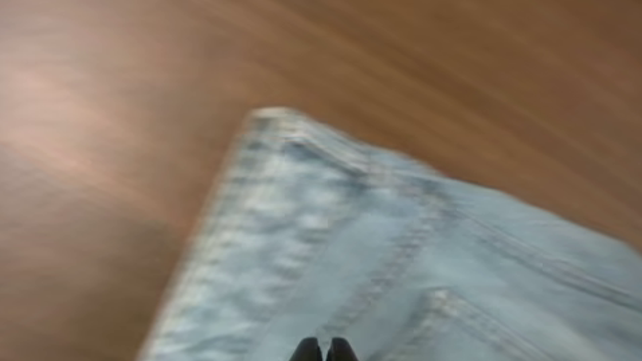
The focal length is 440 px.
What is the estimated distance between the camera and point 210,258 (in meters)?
0.21

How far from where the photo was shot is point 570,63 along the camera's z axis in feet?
0.95

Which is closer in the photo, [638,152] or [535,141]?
[535,141]

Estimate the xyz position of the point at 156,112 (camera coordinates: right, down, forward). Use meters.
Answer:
(-0.080, -0.033, 0.216)

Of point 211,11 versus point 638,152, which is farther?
point 638,152

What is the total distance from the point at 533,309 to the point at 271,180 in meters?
0.18

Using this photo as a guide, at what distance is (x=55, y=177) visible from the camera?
200mm

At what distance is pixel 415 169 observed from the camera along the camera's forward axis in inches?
9.81

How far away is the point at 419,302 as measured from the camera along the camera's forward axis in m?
0.24

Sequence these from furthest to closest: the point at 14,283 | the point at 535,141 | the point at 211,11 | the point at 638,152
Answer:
the point at 638,152, the point at 535,141, the point at 211,11, the point at 14,283

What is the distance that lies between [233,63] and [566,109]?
0.700 ft

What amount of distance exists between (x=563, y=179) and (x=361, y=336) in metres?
0.17

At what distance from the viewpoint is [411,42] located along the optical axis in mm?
259

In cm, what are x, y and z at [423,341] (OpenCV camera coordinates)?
(5.8, 9.0, 23.8)

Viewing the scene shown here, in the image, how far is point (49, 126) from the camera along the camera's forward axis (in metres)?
0.20

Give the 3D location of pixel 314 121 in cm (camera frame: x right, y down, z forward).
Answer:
(-0.3, -3.1, 23.7)

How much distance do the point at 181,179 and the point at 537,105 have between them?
8.71 inches

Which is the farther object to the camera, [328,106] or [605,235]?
[605,235]

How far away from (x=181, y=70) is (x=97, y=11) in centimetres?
4.7

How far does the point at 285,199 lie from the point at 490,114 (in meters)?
0.14

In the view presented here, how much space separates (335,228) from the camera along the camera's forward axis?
9.15 inches

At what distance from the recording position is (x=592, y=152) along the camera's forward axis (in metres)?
0.29

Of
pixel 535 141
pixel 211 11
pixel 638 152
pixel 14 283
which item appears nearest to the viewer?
pixel 14 283
